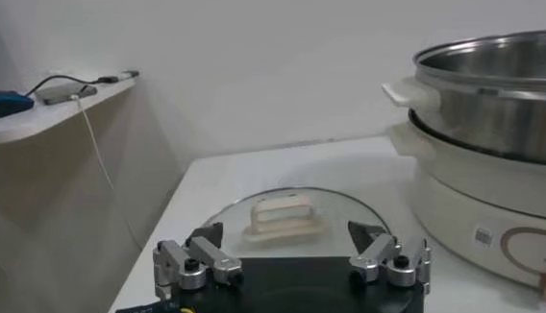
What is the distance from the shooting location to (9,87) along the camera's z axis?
28.04 inches

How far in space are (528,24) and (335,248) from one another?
0.617m

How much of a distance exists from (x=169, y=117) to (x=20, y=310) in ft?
2.847

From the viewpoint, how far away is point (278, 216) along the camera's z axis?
1.390 ft

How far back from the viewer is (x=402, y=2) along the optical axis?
2.033ft

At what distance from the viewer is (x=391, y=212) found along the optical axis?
18.68 inches

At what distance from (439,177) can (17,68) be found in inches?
33.92

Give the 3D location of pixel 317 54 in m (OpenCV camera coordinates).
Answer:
(0.095, -0.217, 0.667)

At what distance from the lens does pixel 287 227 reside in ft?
1.392

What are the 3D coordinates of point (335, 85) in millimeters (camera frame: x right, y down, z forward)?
(139, -156, 695)

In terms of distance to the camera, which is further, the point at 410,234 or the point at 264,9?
the point at 264,9

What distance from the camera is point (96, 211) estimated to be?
83.8 centimetres

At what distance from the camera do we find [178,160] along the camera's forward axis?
2.555ft

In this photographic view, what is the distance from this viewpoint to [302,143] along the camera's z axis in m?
0.752

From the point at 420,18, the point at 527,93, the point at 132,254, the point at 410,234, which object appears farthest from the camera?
the point at 132,254

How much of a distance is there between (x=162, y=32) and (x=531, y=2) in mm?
739

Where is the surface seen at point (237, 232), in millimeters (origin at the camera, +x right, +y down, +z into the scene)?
(-52, 114, 471)

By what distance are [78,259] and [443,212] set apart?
97.0 cm

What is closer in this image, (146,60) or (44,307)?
(146,60)

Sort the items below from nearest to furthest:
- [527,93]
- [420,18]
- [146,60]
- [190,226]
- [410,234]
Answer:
1. [527,93]
2. [410,234]
3. [190,226]
4. [420,18]
5. [146,60]

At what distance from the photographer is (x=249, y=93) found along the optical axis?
2.319ft

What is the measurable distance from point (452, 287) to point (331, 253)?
138mm

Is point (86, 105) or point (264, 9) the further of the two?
point (264, 9)
